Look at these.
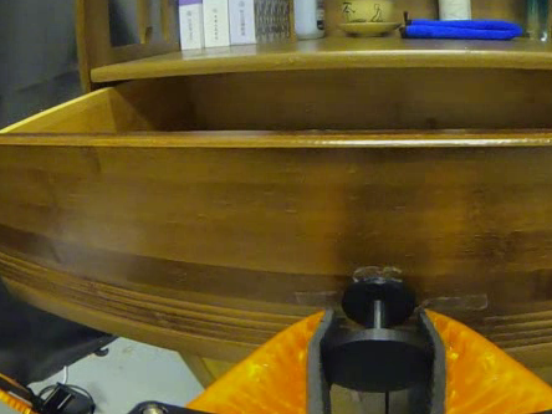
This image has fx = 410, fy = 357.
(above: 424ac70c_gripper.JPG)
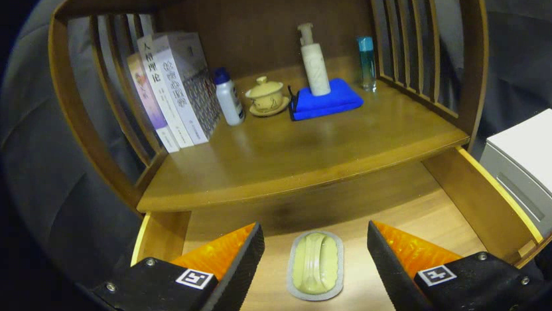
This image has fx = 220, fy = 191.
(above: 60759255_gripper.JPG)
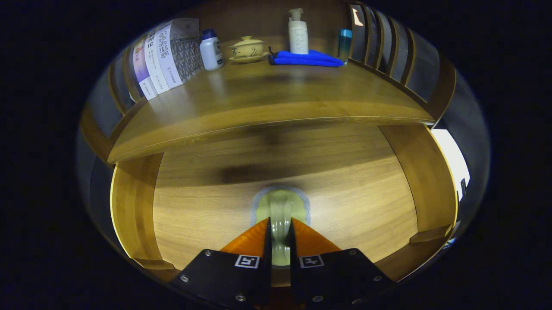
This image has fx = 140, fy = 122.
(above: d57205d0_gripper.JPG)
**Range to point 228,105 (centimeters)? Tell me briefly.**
Roughly 13.6 centimetres from the viewpoint.

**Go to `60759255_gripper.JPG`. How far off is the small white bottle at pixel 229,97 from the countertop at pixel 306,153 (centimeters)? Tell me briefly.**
20.9 centimetres or so.

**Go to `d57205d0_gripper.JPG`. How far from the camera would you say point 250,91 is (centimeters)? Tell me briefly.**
Roughly 15.2 centimetres.

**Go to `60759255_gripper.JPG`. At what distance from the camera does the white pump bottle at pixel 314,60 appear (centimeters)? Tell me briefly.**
40.3 centimetres or so.

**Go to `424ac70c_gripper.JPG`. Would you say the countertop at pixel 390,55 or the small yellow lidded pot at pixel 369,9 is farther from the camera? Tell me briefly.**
Probably the small yellow lidded pot.

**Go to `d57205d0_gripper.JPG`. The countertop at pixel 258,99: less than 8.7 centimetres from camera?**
No

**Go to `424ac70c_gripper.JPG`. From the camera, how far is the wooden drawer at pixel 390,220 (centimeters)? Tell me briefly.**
13.5 centimetres, roughly.

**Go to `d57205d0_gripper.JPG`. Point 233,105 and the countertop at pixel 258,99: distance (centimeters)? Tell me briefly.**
~2.9 centimetres

